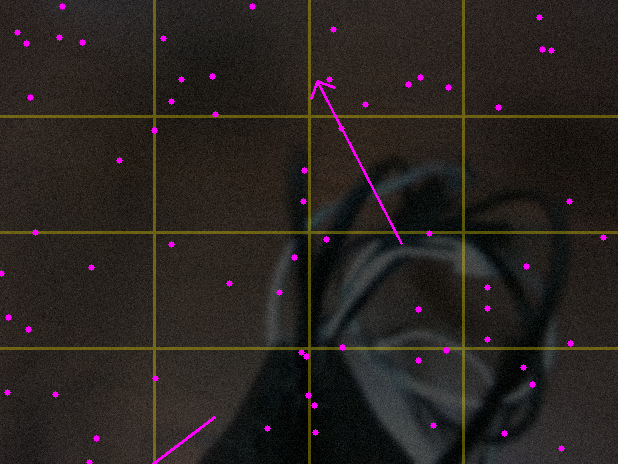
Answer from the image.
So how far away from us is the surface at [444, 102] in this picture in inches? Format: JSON {"value_in": 11.5}
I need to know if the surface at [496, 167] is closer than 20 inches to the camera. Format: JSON {"value": true}
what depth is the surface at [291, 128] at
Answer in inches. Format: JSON {"value_in": 13.3}
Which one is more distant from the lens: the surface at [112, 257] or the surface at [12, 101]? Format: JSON {"value": "surface at [12, 101]"}
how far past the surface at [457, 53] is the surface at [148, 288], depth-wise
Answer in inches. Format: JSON {"value_in": 2.8}
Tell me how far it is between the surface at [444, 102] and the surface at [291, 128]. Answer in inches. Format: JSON {"value_in": 4.6}
